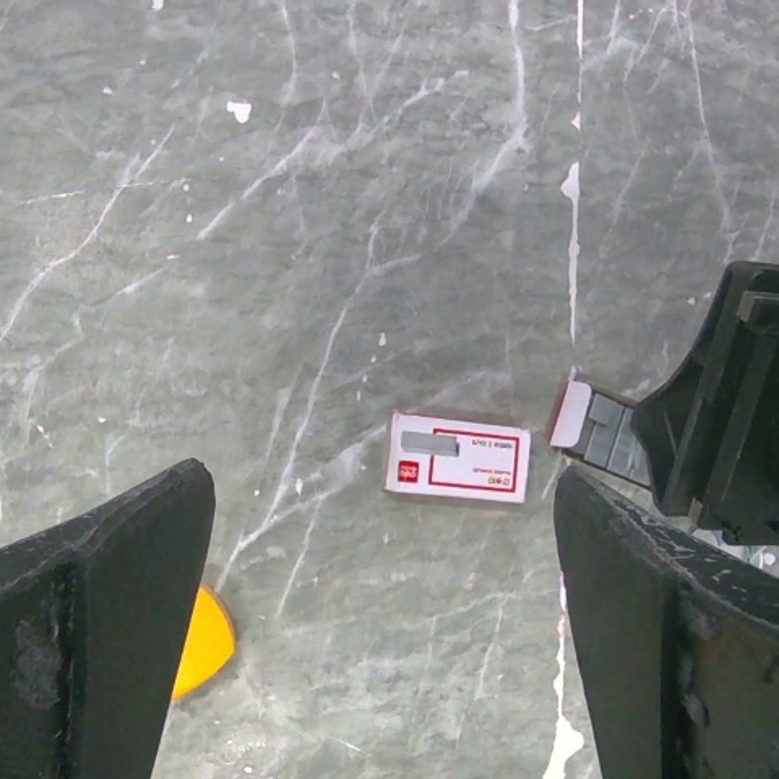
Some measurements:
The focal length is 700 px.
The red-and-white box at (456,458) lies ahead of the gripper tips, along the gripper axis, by 108 mm.
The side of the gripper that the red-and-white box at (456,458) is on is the right.
